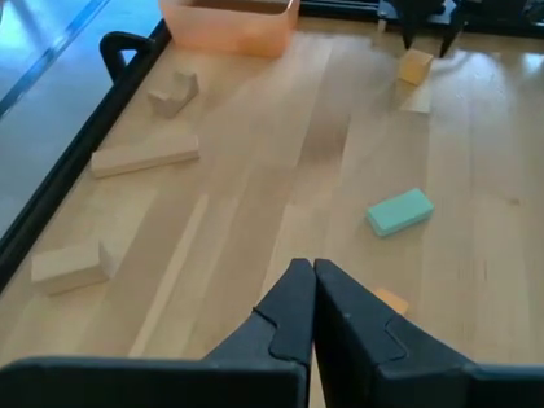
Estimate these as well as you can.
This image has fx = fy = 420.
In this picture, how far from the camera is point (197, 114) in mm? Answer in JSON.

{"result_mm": 540}

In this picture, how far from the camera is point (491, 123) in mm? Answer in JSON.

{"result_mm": 508}

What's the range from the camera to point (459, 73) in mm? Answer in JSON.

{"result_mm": 570}

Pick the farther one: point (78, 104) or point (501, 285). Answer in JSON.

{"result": "point (78, 104)"}

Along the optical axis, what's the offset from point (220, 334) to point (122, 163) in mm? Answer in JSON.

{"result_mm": 114}

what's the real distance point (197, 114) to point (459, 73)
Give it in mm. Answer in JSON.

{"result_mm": 359}

